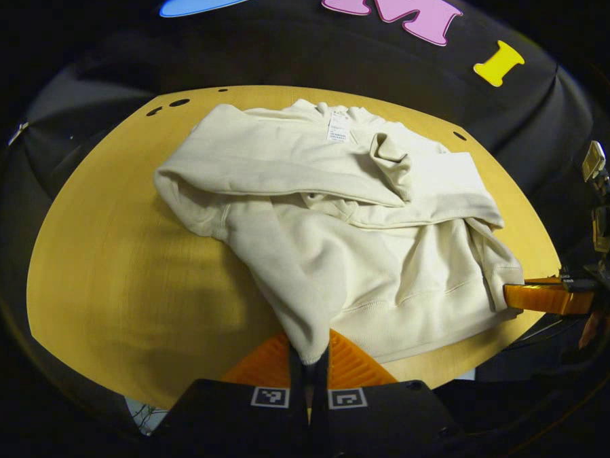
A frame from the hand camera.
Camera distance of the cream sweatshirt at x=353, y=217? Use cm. 21.1 cm.
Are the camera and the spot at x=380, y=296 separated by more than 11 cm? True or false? True.
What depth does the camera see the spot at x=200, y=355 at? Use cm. 13.3 cm.
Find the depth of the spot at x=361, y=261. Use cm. 18.2 cm.
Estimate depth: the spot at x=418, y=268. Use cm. 18.7 cm.
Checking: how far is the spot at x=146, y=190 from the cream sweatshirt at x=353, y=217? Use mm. 259 mm.
